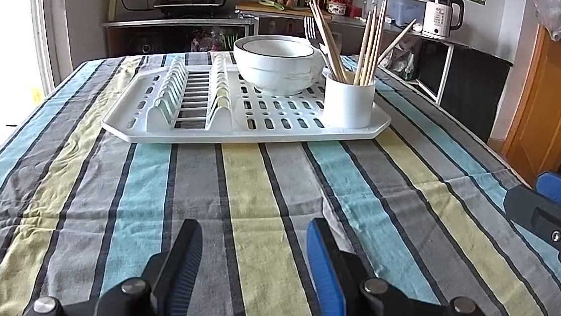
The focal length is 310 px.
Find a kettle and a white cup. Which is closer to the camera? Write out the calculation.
Kettle: at (437, 24), depth ~ 123.3 cm
White cup: at (347, 103), depth ~ 37.9 cm
Depths: 37.9 < 123.3
Closer: white cup
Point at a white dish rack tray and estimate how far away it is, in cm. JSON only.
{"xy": [163, 112], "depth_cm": 38.7}
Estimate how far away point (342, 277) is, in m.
0.082
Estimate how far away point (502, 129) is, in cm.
171.9
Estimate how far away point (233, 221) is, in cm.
26.1
